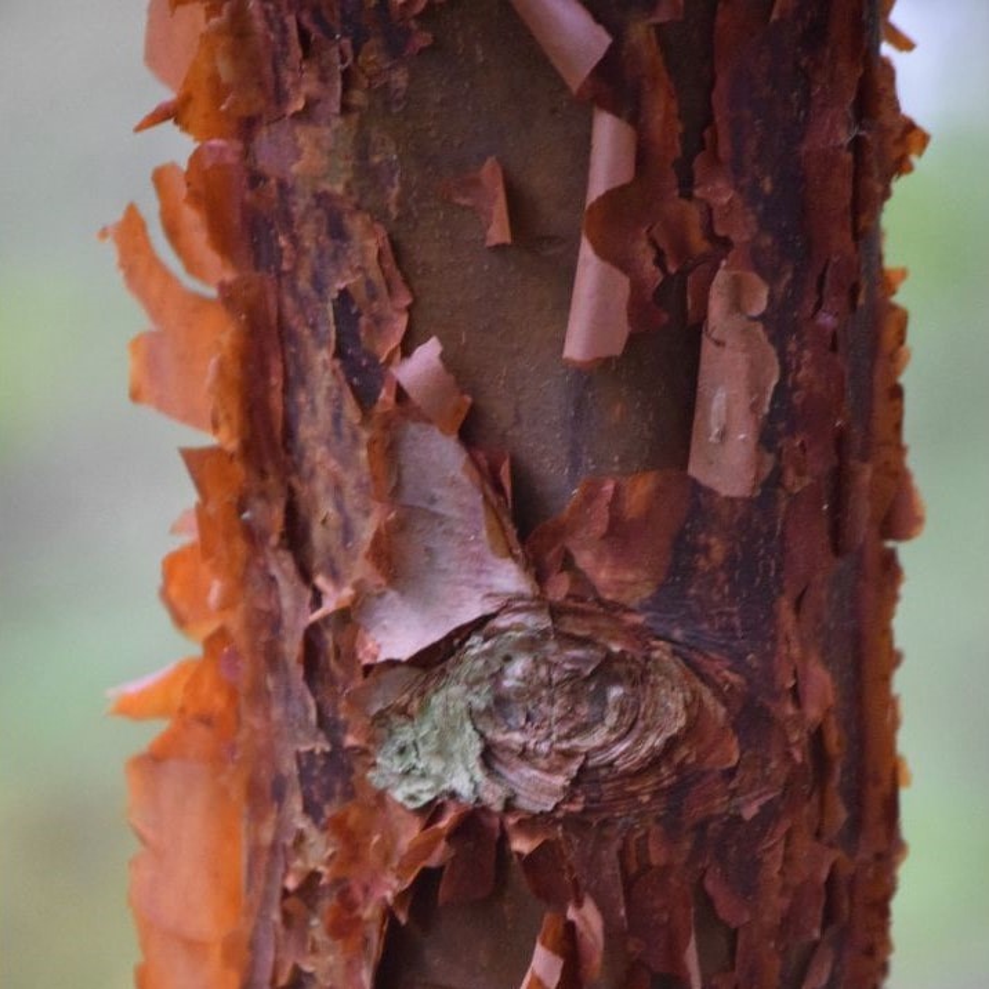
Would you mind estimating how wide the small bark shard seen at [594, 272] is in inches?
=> 0.3 inches
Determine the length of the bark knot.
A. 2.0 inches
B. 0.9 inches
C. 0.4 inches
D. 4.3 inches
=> A. 2.0 inches
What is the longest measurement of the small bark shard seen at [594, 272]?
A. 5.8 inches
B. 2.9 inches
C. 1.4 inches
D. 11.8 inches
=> C. 1.4 inches
